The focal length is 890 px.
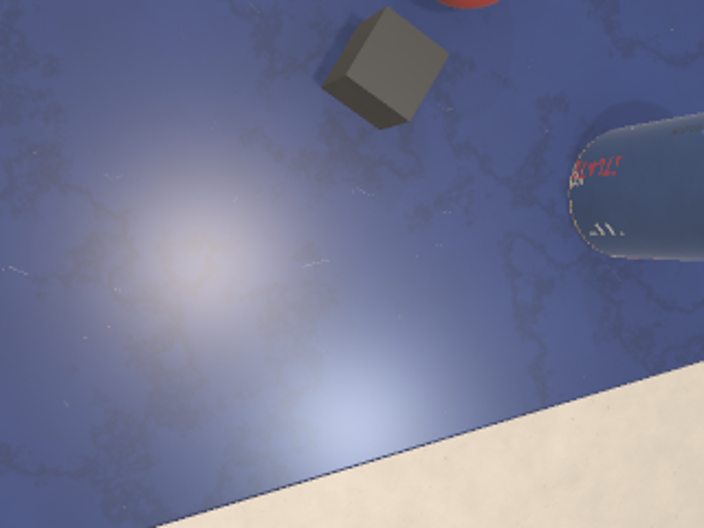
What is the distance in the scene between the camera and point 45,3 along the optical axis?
1.234 feet

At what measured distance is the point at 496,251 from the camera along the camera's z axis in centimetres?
45.2

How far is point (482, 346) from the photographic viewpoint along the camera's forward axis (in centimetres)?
45.2

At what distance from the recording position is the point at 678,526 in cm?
151.9

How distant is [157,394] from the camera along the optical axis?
0.40m

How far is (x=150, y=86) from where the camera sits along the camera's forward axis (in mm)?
392

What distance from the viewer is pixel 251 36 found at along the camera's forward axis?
407 mm
